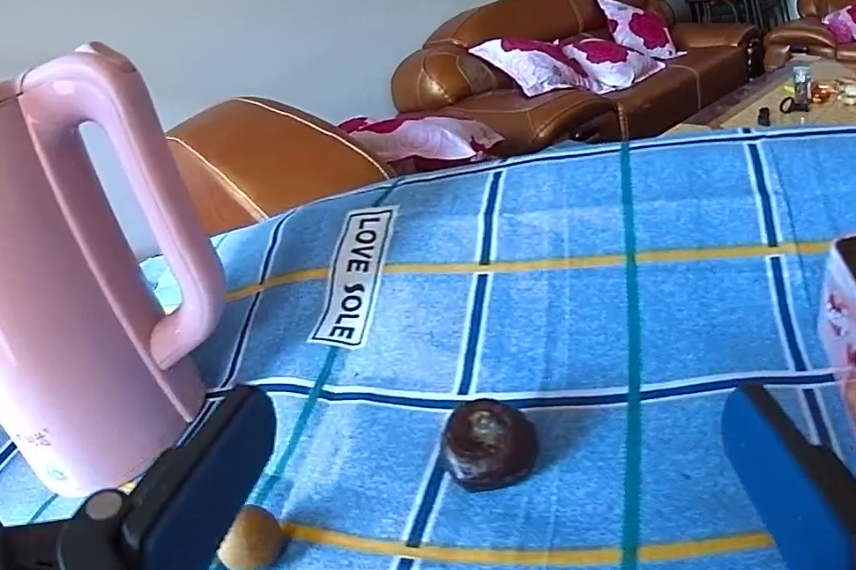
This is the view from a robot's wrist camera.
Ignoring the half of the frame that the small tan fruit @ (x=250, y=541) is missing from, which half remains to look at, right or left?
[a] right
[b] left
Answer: b
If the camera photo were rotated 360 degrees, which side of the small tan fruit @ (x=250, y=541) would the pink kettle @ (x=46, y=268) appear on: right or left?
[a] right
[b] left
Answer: b
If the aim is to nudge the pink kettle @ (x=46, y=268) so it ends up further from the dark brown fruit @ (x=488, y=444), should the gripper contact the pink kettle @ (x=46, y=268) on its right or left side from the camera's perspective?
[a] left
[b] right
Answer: b
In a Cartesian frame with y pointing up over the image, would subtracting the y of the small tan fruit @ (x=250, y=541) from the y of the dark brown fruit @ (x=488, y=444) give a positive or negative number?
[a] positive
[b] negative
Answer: a
